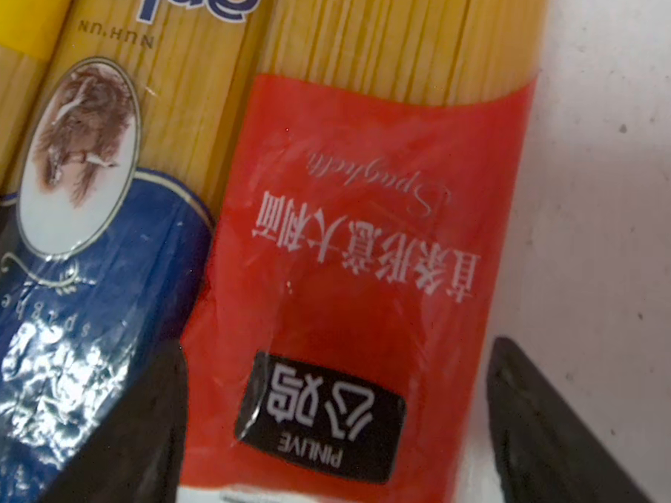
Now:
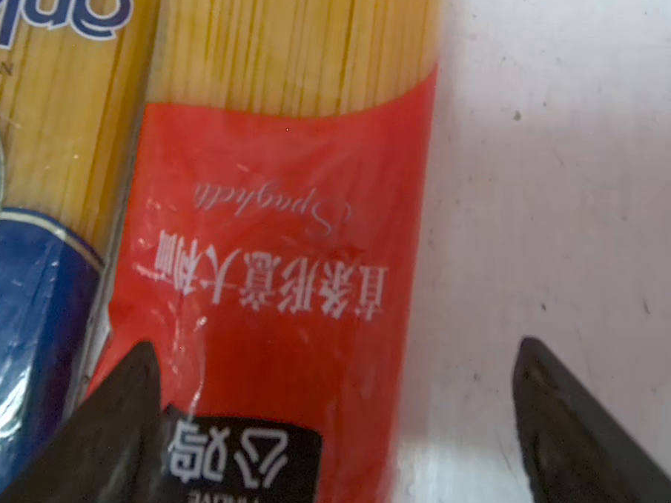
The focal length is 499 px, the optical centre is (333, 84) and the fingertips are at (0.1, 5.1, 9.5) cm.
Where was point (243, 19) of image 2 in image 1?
[360, 8]
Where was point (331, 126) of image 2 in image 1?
[437, 115]
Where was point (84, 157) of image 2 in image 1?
[210, 128]
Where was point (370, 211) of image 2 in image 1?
[468, 200]
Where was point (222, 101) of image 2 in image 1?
[335, 81]
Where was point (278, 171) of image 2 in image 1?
[385, 151]
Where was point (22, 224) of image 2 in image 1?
[153, 184]
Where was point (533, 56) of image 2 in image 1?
[642, 72]
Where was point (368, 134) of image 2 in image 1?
[472, 128]
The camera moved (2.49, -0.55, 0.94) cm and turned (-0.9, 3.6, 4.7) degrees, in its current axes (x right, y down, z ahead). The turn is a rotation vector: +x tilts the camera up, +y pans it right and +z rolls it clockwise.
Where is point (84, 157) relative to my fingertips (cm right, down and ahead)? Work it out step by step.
Match in image 1: (210, 128)
Lens distortion: small
With the camera's turn undone = (210, 128) rotated by (0.9, -3.6, -4.7) degrees = (180, 132)
Shift in x = 180 - 84 = 96 px
Pixels from centre = 180 - 333 = -153 px
Depth = (focal length · move right - pixels from centre · move ahead) / shift = (499 · 2.49 - (-153) · 0.94) / 96 = (1242.51 - (-143.82)) / 96 = 1386.33 / 96 = 14.4 cm
Right of the camera = (x - centre x) · depth / focal length = (84 - 333) · 14.4 / 499 = -7.2 cm
Down from the camera = (y - centre y) · depth / focal length = (157 - 84) · 14.4 / 499 = 2.1 cm
From the fingertips = (right, down, depth) - fingertips = (-7.2, 2.1, 14.4) - (0.1, 5.1, 9.5) = (-7.3, -3.0, 4.9) cm
Would the fingertips close on that exact spot? no
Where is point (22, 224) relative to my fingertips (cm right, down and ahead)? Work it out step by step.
Match in image 1: (153, 184)
Lens distortion: small
With the camera's turn undone = (153, 184) rotated by (0.9, -3.6, -4.7) degrees = (126, 194)
Shift in x = 126 - 22 = 104 px
Pixels from centre = 126 - 333 = -207 px
Depth = (focal length · move right - pixels from centre · move ahead) / shift = (499 · 2.49 - (-207) · 0.94) / 104 = (1242.51 - (-194.58)) / 104 = 1437.09 / 104 = 13.8 cm
Right of the camera ≈ -8.6 cm
Down from the camera ≈ 3.6 cm
From the fingertips = (right, down, depth) - fingertips = (-8.6, 3.6, 13.8) - (0.1, 5.1, 9.5) = (-8.7, -1.5, 4.3) cm
Would the fingertips close on that exact spot? no
